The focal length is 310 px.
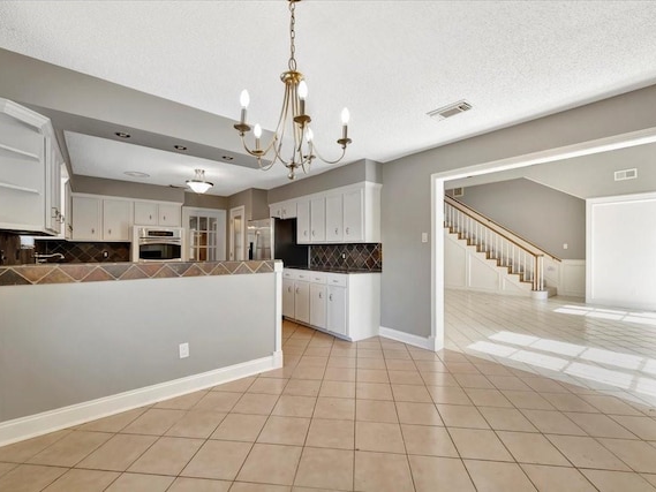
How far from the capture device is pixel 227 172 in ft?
16.0

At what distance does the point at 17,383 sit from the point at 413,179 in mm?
4029

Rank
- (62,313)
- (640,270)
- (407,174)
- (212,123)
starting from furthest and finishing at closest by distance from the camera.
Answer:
(640,270)
(407,174)
(212,123)
(62,313)

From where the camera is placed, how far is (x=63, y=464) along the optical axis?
1.72 m

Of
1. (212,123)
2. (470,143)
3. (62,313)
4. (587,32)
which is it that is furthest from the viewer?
(470,143)

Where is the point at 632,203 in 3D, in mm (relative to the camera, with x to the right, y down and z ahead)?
(5783, -811, 5847)

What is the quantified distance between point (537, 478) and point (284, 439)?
141 centimetres

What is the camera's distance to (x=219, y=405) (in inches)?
94.4

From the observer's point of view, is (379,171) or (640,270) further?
(640,270)

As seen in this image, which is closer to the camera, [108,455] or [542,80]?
[108,455]

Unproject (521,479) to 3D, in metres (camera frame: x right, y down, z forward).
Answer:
(1.00, 1.21, 1.60)

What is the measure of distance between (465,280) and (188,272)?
7.45m

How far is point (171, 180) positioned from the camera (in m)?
5.39

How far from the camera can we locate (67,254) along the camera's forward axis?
16.6 feet

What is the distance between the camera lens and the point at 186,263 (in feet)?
8.63

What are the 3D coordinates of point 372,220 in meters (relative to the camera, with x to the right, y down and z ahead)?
(0.62, -0.35, 4.27)

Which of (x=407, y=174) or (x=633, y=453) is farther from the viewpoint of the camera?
(x=407, y=174)

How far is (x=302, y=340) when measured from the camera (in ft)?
13.5

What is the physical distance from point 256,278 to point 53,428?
5.69 ft

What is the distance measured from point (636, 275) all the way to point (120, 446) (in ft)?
26.5

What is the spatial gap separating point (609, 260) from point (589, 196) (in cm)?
137

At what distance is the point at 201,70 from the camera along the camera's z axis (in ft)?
6.96

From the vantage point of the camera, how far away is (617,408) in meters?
2.33
